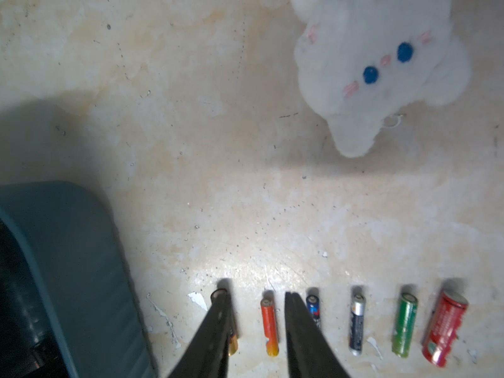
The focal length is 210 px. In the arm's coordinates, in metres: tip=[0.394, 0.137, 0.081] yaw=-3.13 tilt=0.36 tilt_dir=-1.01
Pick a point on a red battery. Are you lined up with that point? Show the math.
Red battery: pixel (453, 305)
Where the gripper would land: (271, 242)
Error right in the image ≈ 0.118 m
Error up in the image ≈ -0.026 m
Image right, in the arm's axes = (cos(yaw), sin(yaw)) = (cos(-3.13), sin(-3.13)) = (-1.000, -0.012)
Image up, in the arm's axes = (-sin(yaw), cos(yaw)) = (0.012, -1.000)
Move = error right · image right + error up · image up = 0.118 · (-1.000, -0.012) + (-0.026) · (0.012, -1.000) = (-0.118, 0.025) m
Target = tip + move = (0.394, 0.137) + (-0.118, 0.025) = (0.276, 0.162) m
Distance to move = √((-0.118)² + 0.025²) = 0.121 m
Lined up (within 0.02 m)? 0.121 ≥ 0.02, so no
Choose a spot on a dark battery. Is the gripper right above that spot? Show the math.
Dark battery: pixel (358, 303)
Where the gripper would land: (271, 242)
Error right in the image ≈ 0.063 m
Error up in the image ≈ -0.034 m
Image right, in the arm's axes = (cos(yaw), sin(yaw)) = (cos(-3.13), sin(-3.13)) = (-1.000, -0.012)
Image up, in the arm's axes = (-sin(yaw), cos(yaw)) = (0.012, -1.000)
Move = error right · image right + error up · image up = 0.063 · (-1.000, -0.012) + (-0.034) · (0.012, -1.000) = (-0.063, 0.033) m
Target = tip + move = (0.394, 0.137) + (-0.063, 0.033) = (0.331, 0.170) m
Distance to move = √((-0.063)² + 0.033²) = 0.071 m
Lined up (within 0.02 m)? 0.071 ≥ 0.02, so no
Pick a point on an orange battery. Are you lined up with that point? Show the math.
Orange battery: pixel (268, 311)
Where the gripper would land: (271, 242)
Error right in the image ≈ -0.001 m
Error up in the image ≈ -0.049 m
Image right, in the arm's axes = (cos(yaw), sin(yaw)) = (cos(-3.13), sin(-3.13)) = (-1.000, -0.012)
Image up, in the arm's axes = (-sin(yaw), cos(yaw)) = (0.012, -1.000)
Move = error right · image right + error up · image up = -0.001 · (-1.000, -0.012) + (-0.049) · (0.012, -1.000) = (0.000, 0.049) m
Target = tip + move = (0.394, 0.137) + (0.000, 0.049) = (0.394, 0.186) m
Distance to move = √(0.000² + 0.049²) = 0.049 m
Lined up (within 0.02 m)? 0.049 ≥ 0.02, so no
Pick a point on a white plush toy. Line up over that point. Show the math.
White plush toy: pixel (379, 54)
Where the gripper would land: (271, 242)
Error right in the image ≈ 0.049 m
Error up in the image ≈ 0.105 m
Image right, in the arm's axes = (cos(yaw), sin(yaw)) = (cos(-3.13), sin(-3.13)) = (-1.000, -0.012)
Image up, in the arm's axes = (-sin(yaw), cos(yaw)) = (0.012, -1.000)
Move = error right · image right + error up · image up = 0.049 · (-1.000, -0.012) + 0.105 · (0.012, -1.000) = (-0.048, -0.106) m
Target = tip + move = (0.394, 0.137) + (-0.048, -0.106) = (0.346, 0.031) m
Distance to move = √((-0.048)² + (-0.106)²) = 0.116 m
Lined up to begin with (within 0.02 m)? 0.116 ≥ 0.02, so no
